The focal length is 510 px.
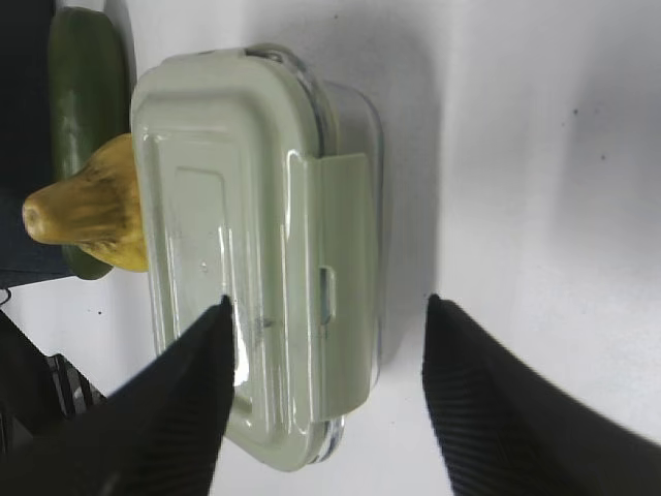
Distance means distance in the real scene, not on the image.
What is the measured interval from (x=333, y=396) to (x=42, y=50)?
1.053ft

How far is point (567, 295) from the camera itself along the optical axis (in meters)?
0.157

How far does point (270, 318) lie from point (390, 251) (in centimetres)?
6.2

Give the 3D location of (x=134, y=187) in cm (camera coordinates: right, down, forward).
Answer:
(-9.2, -1.9, 23.7)

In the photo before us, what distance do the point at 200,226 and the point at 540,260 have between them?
0.115 m

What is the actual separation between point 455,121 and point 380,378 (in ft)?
0.371

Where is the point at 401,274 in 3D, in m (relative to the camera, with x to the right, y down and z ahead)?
(0.027, 0.018, 0.200)

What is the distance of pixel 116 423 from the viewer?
0.072 m

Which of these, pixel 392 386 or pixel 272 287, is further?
pixel 392 386

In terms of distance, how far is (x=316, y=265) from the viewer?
0.152m

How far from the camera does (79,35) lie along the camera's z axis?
0.287 meters

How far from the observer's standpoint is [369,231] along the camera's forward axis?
16.5cm

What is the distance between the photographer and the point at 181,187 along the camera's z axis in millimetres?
185

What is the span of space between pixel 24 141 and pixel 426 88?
287 mm

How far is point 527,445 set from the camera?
0.218 ft

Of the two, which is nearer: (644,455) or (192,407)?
(644,455)

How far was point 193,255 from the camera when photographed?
7.39 inches

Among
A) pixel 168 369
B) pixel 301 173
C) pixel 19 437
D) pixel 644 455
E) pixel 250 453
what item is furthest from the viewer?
pixel 19 437

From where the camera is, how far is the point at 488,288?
6.90 inches

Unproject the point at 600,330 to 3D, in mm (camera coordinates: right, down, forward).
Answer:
(80, 30, 152)

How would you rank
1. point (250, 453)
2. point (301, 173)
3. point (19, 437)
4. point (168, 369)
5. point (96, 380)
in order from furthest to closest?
point (19, 437) → point (96, 380) → point (250, 453) → point (301, 173) → point (168, 369)

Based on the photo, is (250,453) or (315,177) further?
(250,453)
